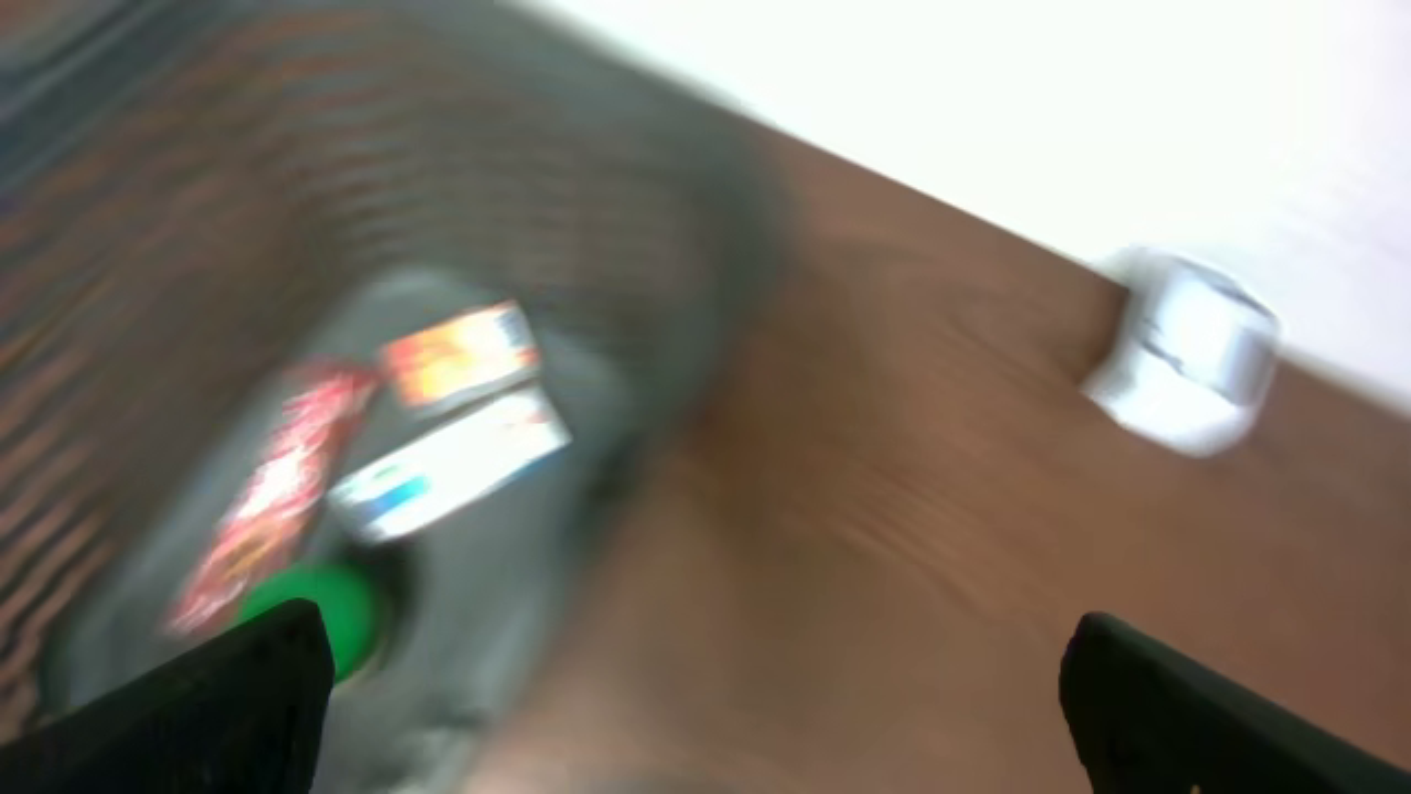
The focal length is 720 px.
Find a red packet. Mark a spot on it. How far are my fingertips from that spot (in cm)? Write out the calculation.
Where the fingertips would meet: at (703, 651), depth ~ 9.5 cm
Red packet: at (267, 519), depth ~ 44.9 cm
Ahead = object depth - fingertip depth = 44.9 - 9.5 = 35.4 cm
Right of the fingertips ~ -27.9 cm
Down from the fingertips ~ 4.3 cm
Total distance = sqrt(ahead**2 + right**2 + down**2) = sqrt(35.4**2 + (-27.9)**2 + 4.3**2) = 45.3 cm
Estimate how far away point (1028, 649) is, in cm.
53.4
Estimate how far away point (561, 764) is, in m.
0.460
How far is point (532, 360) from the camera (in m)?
0.526
